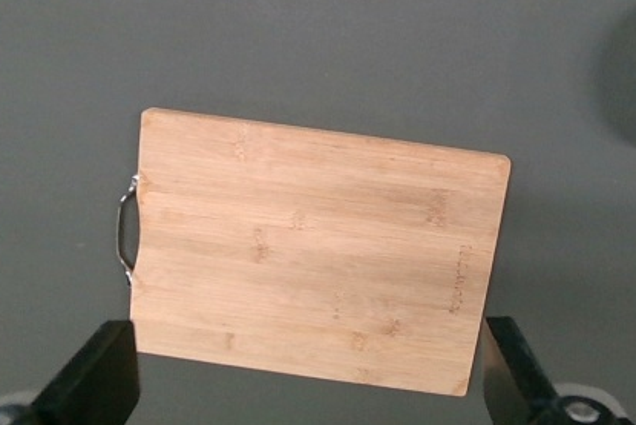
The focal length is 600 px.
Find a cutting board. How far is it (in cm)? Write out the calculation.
Pixel: (305, 252)
Endpoints: (139, 229), (489, 276)
Span in pixels = √((489 − 139)² + (276 − 229)²) = 353 px
Real span ≈ 32.6 cm
Depth = focal length × real span ÷ span in pixels = 600 × 32.6 ÷ 353 = 55.4 cm
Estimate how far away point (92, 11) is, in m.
0.526
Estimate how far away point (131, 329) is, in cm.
15.1
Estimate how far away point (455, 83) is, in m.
0.526
